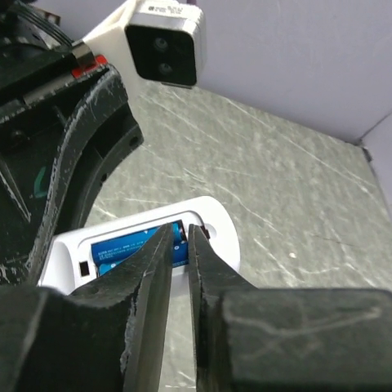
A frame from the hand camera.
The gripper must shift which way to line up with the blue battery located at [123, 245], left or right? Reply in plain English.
Compared with the jaws, the blue battery located at [123, 245] is off to the left.
